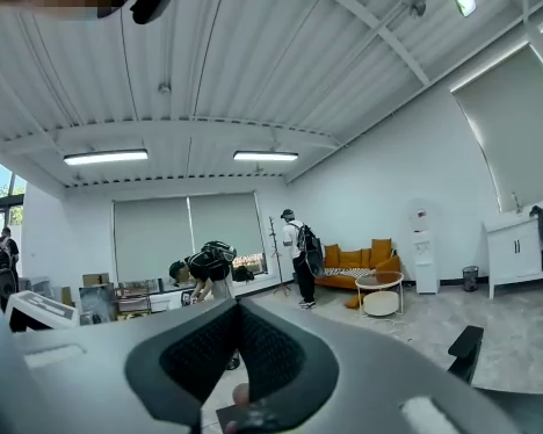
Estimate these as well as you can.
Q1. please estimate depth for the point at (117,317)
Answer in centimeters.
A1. approximately 212.9 centimeters

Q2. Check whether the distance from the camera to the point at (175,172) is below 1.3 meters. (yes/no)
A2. no

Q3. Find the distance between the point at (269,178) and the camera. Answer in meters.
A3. approximately 4.550 meters

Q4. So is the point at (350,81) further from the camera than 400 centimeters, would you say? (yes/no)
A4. no

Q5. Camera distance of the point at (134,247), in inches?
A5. approximately 113.6 inches

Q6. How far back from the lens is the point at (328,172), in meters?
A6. approximately 3.587 meters

